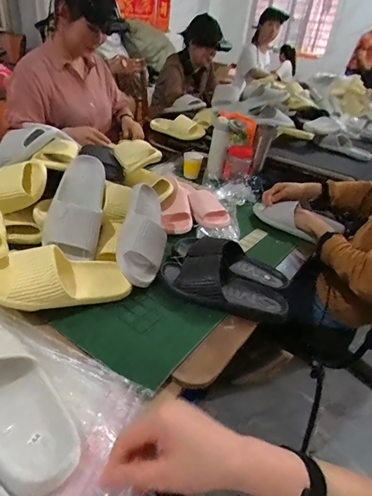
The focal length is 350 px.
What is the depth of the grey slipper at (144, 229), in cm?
74.5
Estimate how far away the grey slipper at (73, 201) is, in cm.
73.0
